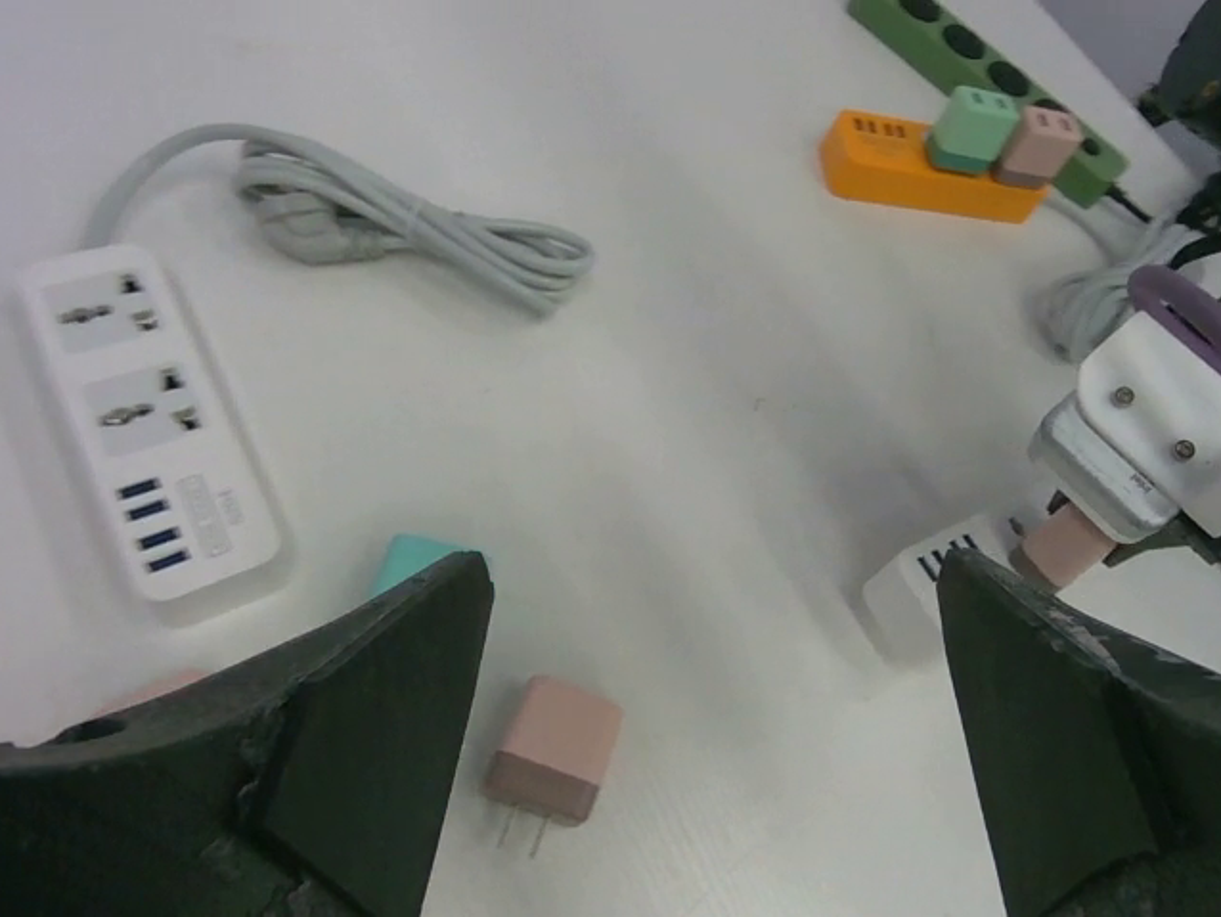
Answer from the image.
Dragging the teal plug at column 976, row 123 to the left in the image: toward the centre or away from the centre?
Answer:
toward the centre
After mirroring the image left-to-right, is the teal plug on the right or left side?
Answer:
left
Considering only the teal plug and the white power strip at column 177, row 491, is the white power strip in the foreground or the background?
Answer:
the foreground
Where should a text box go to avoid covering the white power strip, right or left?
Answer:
right
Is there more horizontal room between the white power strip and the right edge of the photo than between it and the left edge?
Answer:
yes
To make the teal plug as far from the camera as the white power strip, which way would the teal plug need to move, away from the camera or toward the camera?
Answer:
toward the camera
